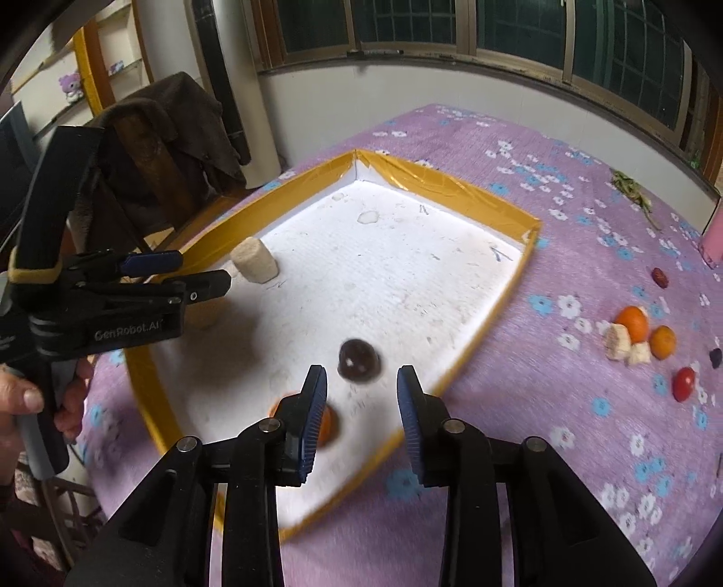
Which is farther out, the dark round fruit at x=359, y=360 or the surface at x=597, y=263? Of the dark round fruit at x=359, y=360 and the surface at x=597, y=263, the one sitting further away is the surface at x=597, y=263.
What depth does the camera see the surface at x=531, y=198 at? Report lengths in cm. The range from the camera to the surface at x=531, y=198 is 28.2 centimetres.
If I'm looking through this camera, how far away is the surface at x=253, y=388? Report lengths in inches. The surface at x=253, y=388 has a depth from the camera of 6.8 inches.
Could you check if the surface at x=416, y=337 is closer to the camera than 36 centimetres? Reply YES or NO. YES
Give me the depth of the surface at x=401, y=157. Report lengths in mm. The depth of the surface at x=401, y=157 is 356 millimetres.
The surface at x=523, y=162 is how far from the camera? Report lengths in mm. In camera coordinates, the surface at x=523, y=162 has a depth of 344 millimetres.
